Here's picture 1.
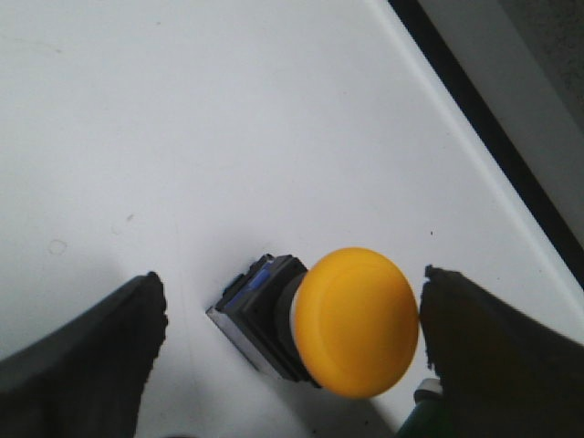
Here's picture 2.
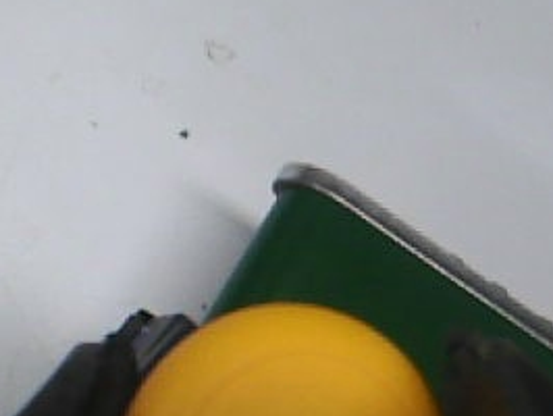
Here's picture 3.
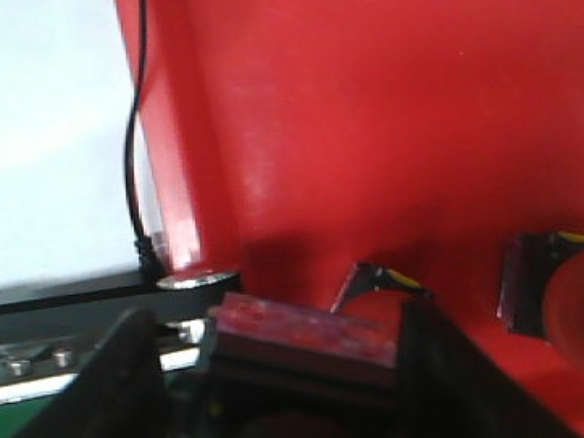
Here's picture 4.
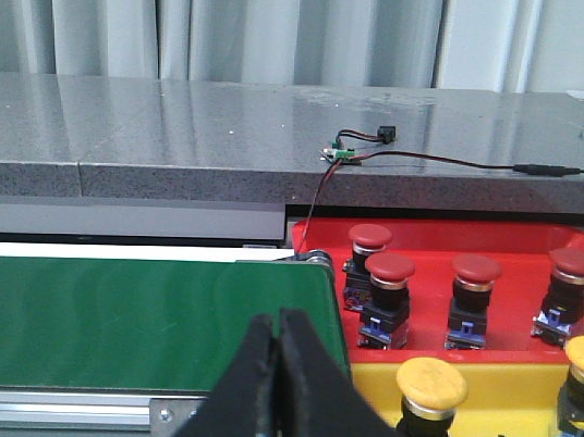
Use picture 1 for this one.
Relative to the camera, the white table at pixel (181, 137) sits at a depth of 7.4 inches.
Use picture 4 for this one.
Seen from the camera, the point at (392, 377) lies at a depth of 14.9 inches.
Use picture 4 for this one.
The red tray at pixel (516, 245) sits 24.3 inches from the camera.
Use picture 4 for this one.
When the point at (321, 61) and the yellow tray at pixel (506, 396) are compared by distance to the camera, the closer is the yellow tray at pixel (506, 396).
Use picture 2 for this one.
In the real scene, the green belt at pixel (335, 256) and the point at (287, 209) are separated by 0.6 inches, point to point.
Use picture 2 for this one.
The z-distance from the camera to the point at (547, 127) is 13.3 inches.
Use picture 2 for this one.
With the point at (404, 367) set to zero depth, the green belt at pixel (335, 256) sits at 4.6 inches.
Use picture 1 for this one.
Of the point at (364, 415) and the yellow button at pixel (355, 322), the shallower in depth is the yellow button at pixel (355, 322).
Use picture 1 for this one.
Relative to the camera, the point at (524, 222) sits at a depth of 10.9 inches.
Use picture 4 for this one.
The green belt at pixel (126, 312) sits 14.0 inches from the camera.
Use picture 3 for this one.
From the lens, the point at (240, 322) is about 5.2 inches away.
